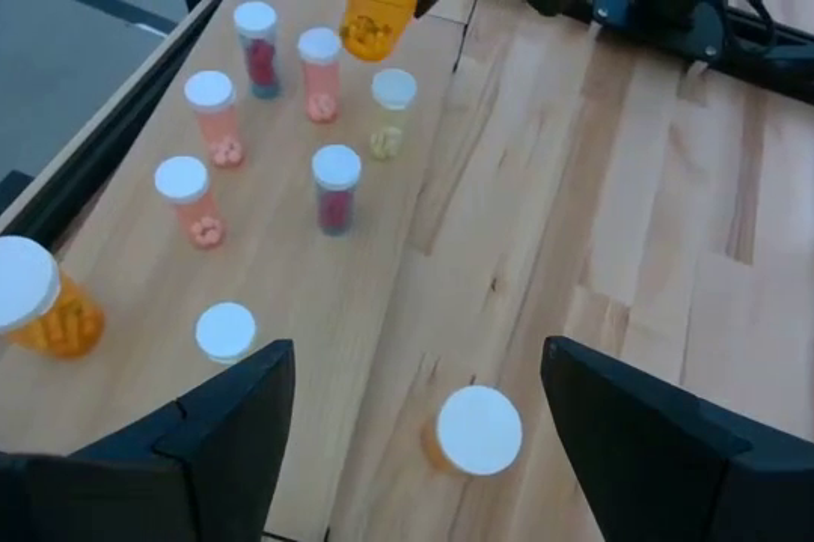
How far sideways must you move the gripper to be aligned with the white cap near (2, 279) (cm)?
17.7 left
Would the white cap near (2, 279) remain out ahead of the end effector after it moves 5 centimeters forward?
yep
